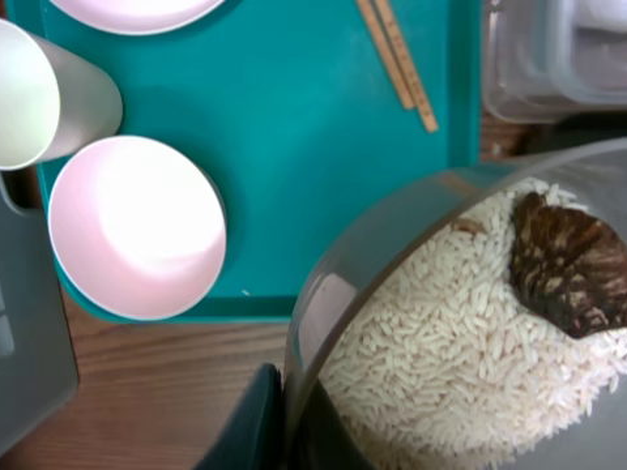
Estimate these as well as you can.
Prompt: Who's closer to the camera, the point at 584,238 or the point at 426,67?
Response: The point at 584,238

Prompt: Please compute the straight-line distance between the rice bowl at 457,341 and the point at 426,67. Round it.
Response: Approximately 21 centimetres

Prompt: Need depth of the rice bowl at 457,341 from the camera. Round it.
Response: Approximately 12 centimetres

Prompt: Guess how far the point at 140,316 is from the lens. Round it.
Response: Approximately 28 centimetres

